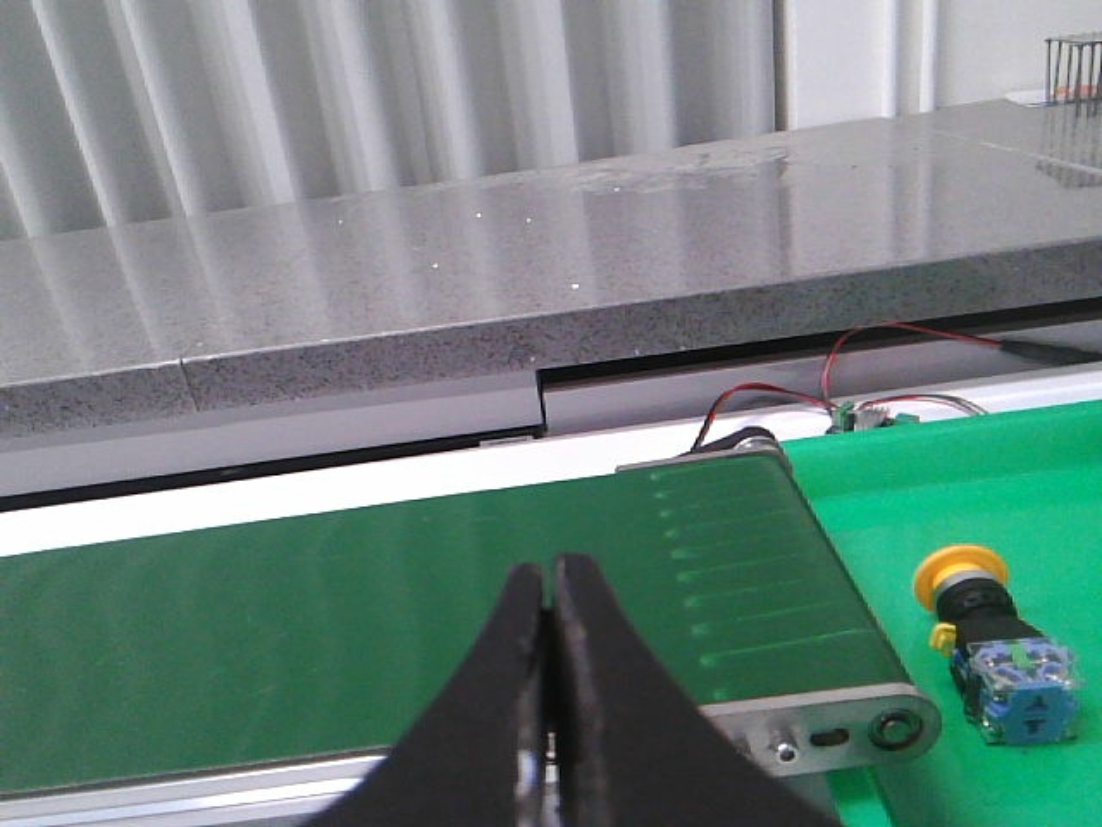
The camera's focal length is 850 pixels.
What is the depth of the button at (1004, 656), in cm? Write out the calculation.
Physical span ≈ 8.2 cm
Endpoints: (951, 547), (1046, 742)
Apparent span = √((1046 − 951)² + (742 − 547)²) = 217 px
Distance from the camera = focal length × physical span / apparent span = 850 × 8.2 / 217 = 32.1 cm
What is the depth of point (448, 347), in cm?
55.4
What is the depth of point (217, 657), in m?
0.316
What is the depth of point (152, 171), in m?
1.090
